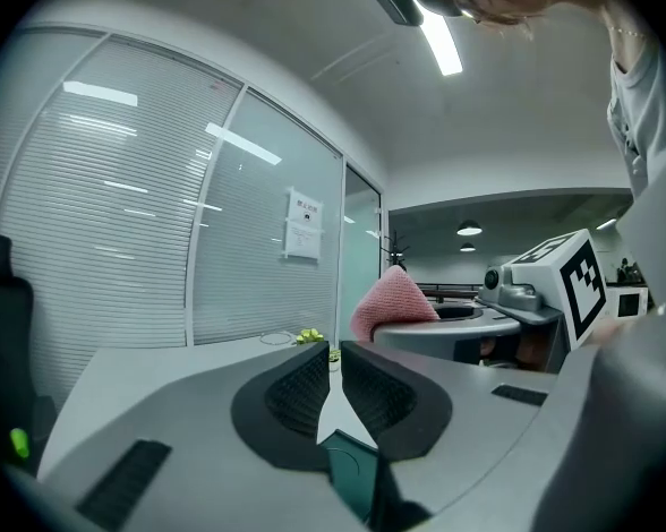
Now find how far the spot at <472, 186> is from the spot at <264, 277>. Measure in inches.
95.4

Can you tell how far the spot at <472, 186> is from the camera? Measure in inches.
63.6

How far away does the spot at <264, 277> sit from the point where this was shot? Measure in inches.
36.8

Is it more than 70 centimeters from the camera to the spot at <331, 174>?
yes

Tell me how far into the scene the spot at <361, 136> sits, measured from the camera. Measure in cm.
179.5

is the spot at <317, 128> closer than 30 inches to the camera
no

